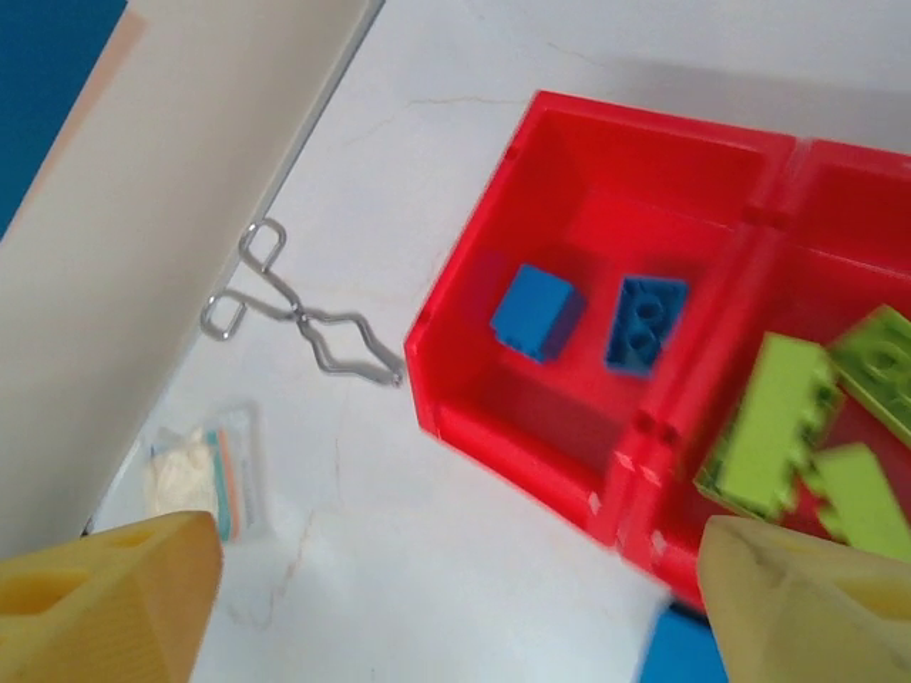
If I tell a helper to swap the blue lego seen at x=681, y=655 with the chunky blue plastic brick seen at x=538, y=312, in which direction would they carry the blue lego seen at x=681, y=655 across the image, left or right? left
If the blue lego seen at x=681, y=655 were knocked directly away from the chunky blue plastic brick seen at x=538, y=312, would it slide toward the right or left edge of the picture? right
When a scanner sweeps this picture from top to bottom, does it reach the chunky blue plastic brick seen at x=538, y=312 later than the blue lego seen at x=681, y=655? no
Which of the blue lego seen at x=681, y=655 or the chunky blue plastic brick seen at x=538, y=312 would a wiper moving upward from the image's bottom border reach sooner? the blue lego
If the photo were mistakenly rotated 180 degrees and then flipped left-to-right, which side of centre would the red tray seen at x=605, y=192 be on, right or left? right
